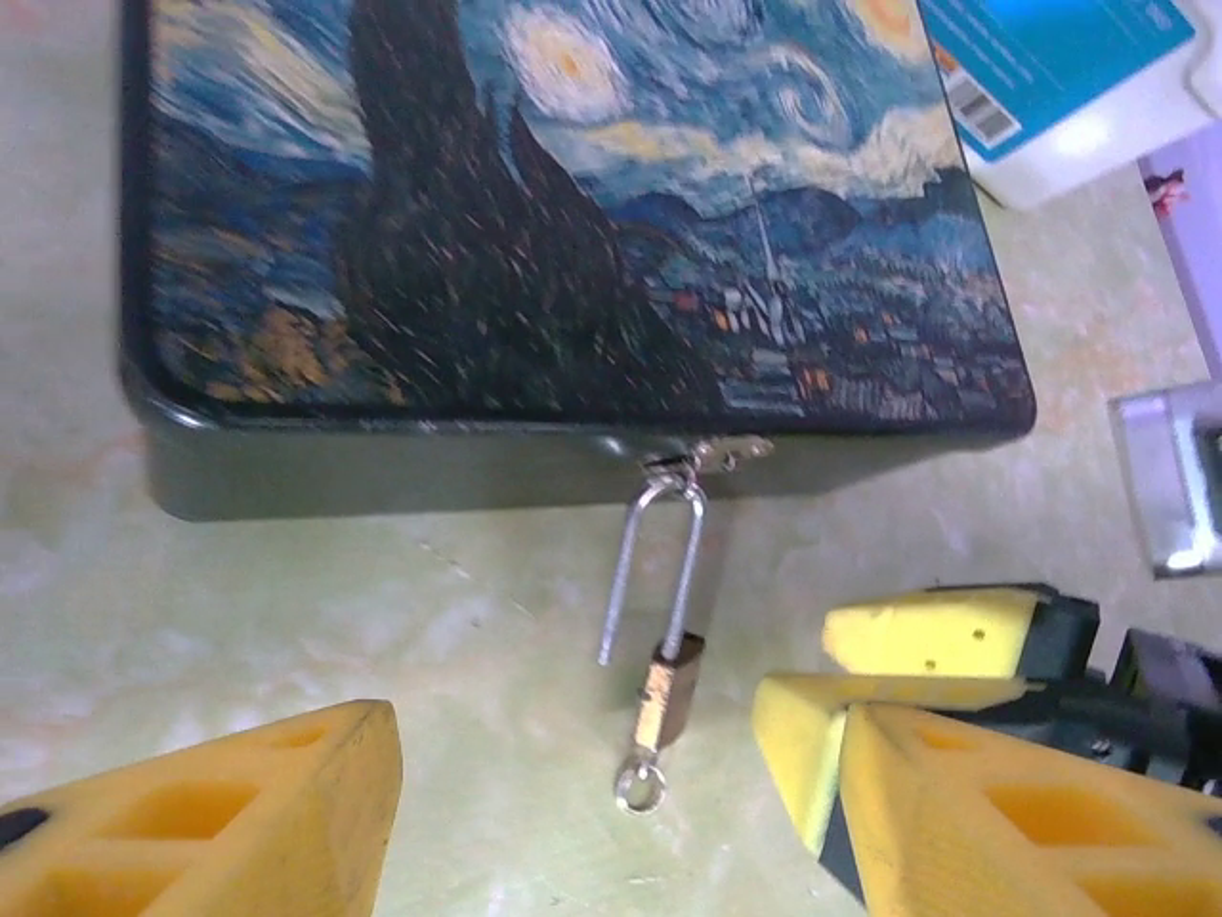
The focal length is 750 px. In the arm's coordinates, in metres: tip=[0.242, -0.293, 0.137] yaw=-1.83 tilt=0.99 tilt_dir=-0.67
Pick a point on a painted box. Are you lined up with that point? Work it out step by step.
Painted box: pixel (575, 191)
Going straight down, the gripper lands at: (498, 703)
Offset right in the image ≈ 0.009 m
Offset up in the image ≈ 0.108 m
Image right, in the arm's axes = (cos(yaw), sin(yaw)) = (cos(-1.83), sin(-1.83)) = (-0.256, -0.967)
Image up, in the arm's axes = (-sin(yaw), cos(yaw)) = (0.967, -0.256)
Move = offset right · image right + offset up · image up = 0.009 · (-0.256, -0.967) + 0.108 · (0.967, -0.256) = (0.102, -0.036) m
Target = tip + move = (0.242, -0.293) + (0.102, -0.036) = (0.344, -0.329) m
Length of the move = √(0.102² + (-0.036)²) = 0.108 m
Lined up (within 0.02 m)? 0.108 ≥ 0.02, so no
